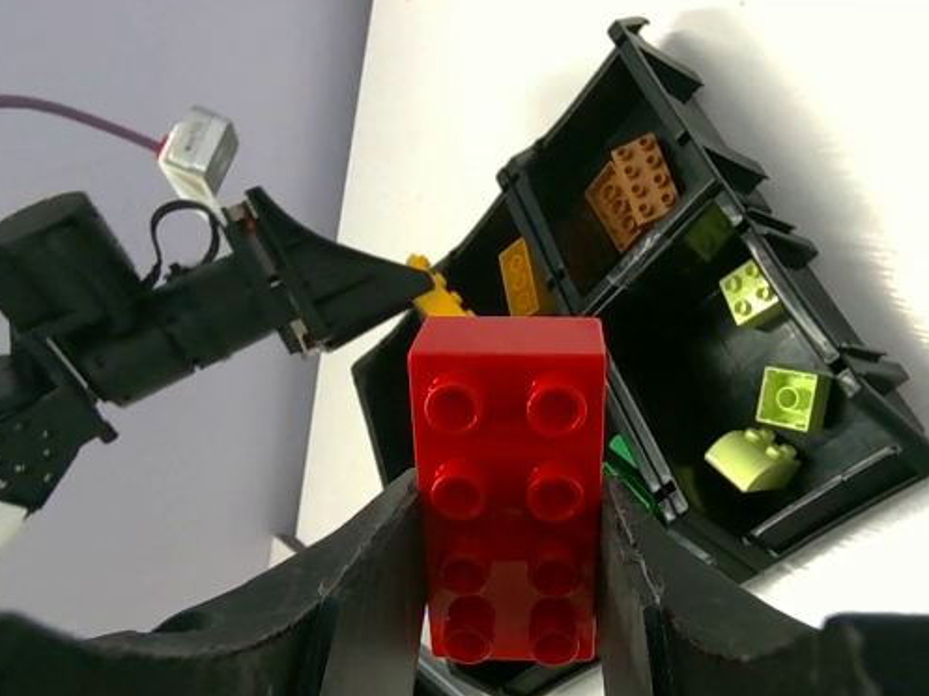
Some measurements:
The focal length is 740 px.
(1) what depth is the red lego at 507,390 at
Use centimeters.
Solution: It's about 12.6 centimeters away.
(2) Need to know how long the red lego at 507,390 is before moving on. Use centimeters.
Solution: close to 6.8 centimeters
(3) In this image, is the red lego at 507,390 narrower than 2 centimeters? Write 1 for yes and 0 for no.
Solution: 0
